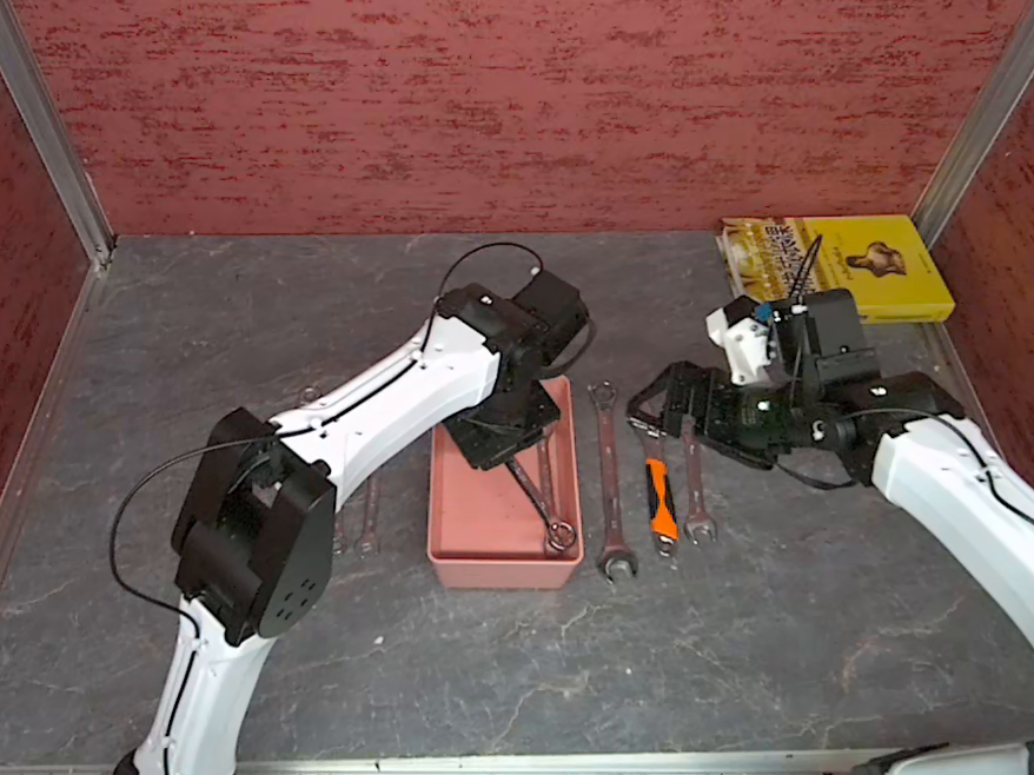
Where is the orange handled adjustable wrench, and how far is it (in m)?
(662, 507), 0.960 m
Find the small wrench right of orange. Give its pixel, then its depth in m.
(698, 531), 0.946 m
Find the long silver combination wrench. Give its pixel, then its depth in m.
(615, 558), 0.919 m
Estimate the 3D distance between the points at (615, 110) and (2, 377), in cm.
82.6
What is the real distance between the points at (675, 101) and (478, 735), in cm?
77.1
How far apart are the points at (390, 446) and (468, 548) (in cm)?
38.1
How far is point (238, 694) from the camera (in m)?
0.610
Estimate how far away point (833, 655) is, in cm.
87.2
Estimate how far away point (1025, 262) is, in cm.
103.6
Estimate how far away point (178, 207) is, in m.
1.227
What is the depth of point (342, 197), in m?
1.214
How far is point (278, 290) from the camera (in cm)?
118.0
